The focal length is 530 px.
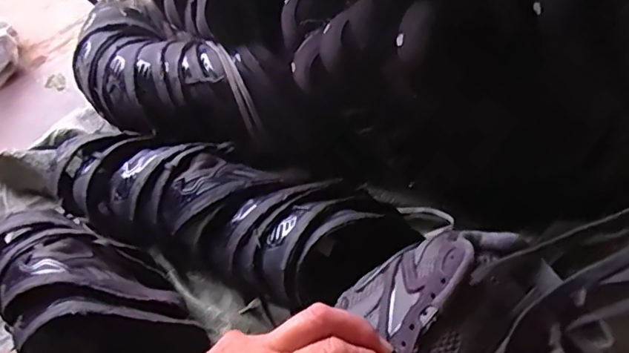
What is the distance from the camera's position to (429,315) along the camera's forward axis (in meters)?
0.321

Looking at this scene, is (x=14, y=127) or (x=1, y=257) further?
(x=14, y=127)

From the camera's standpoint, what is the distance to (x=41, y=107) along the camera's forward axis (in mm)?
1018

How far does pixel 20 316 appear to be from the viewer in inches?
24.71

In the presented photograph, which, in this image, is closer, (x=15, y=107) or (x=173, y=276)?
(x=173, y=276)

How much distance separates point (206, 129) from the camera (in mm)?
787

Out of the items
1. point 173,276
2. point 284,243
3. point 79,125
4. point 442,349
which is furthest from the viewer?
point 79,125

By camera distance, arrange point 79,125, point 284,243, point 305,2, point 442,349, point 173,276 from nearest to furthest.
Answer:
point 442,349 < point 305,2 < point 284,243 < point 173,276 < point 79,125

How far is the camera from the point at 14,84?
1.028m

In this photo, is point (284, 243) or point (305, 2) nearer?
point (305, 2)

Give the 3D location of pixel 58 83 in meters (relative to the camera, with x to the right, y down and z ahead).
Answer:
(-0.490, -0.179, 1.020)

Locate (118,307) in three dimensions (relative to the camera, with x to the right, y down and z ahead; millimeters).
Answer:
(-239, 159, 646)

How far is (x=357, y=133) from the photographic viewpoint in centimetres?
74.8

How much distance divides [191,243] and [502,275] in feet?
1.610

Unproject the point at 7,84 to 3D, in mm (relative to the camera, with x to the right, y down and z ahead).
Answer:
(-584, -174, 1012)

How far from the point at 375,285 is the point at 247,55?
0.519m

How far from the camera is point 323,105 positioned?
74.3 cm

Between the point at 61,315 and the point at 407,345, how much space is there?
0.469 metres

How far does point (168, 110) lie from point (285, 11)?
0.246m

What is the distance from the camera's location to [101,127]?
0.926 meters

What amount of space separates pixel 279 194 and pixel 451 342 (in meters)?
0.447

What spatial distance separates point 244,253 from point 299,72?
253mm

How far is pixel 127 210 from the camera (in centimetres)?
74.8
